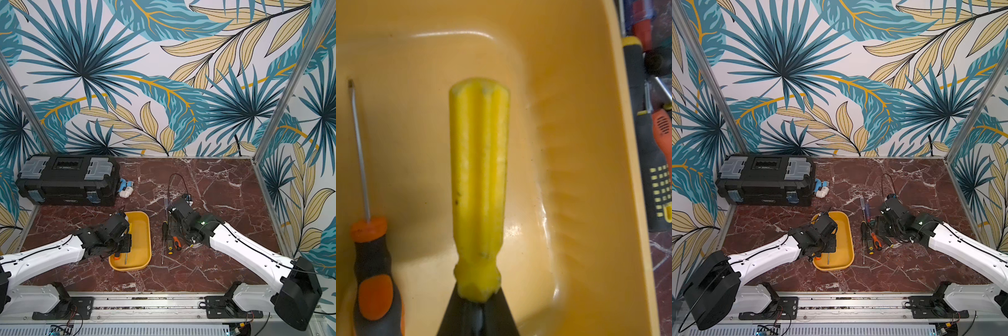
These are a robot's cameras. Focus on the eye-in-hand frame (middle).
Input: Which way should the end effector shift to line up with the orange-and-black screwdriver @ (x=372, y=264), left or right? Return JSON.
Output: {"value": "left"}
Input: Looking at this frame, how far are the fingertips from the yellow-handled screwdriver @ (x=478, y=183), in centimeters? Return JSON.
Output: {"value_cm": 5.7}
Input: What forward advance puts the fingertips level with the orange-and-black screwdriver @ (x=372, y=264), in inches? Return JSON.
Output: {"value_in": 0.5}
